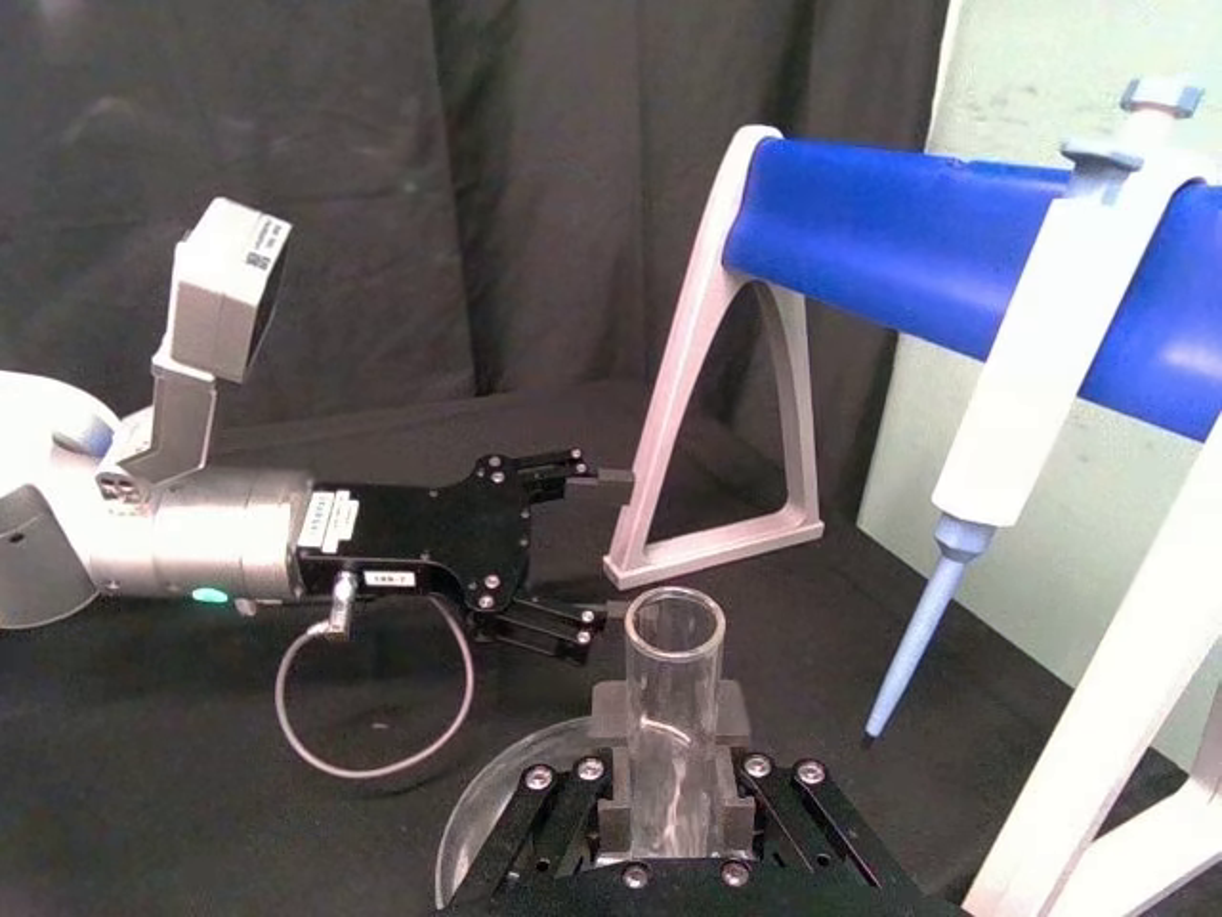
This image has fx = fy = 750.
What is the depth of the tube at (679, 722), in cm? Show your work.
Physical size ~ 1.6 cm
Edge pixels: (629, 722), (716, 722)
Size in pixels = 716 - 629 = 87 px
Depth = focal length * physical size / size in pixels = 750 * 1.6 / 87 = 13.8 cm
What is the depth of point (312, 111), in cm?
61.5
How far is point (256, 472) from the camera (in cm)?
32.0
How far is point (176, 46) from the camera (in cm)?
56.9
